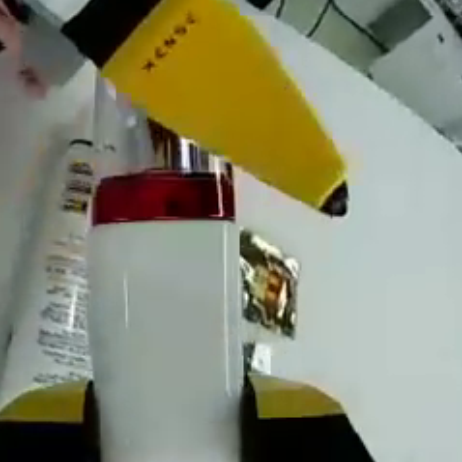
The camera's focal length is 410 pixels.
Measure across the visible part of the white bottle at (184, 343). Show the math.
Real size ≈ 3.3 cm
Edges: (94, 346), (239, 342)
Apparent size = sqrt((239 - 94)^2 + (346 - 342)^2) = 145 px
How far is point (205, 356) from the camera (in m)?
0.086
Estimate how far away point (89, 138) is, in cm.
21.5
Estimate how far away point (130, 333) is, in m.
0.087
